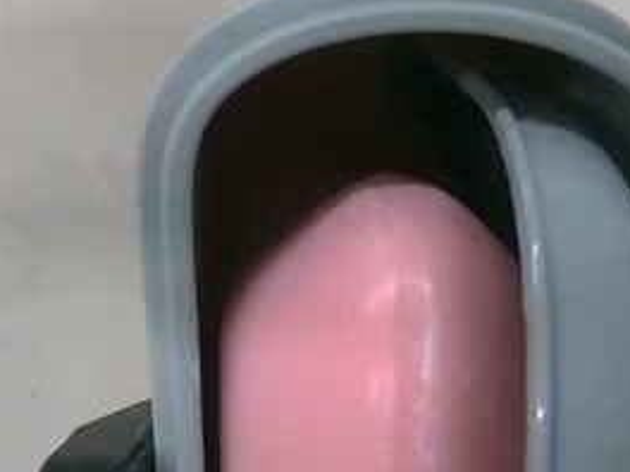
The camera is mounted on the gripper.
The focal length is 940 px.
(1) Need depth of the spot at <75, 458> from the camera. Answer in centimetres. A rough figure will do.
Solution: 7cm
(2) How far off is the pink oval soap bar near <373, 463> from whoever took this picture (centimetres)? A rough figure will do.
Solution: 6cm
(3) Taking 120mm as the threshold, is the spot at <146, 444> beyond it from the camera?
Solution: Nope
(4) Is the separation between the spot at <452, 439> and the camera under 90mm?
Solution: Yep
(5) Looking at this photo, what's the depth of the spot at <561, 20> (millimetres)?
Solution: 67mm
